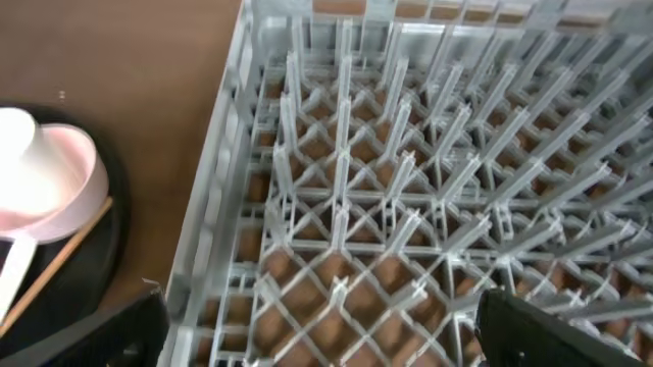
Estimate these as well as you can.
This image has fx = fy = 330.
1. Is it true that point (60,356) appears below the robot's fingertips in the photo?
yes
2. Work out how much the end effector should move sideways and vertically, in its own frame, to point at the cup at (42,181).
left by 9.9 inches, down by 2.0 inches
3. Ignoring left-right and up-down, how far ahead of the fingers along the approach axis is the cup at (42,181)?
7.6 inches
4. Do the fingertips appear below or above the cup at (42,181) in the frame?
below
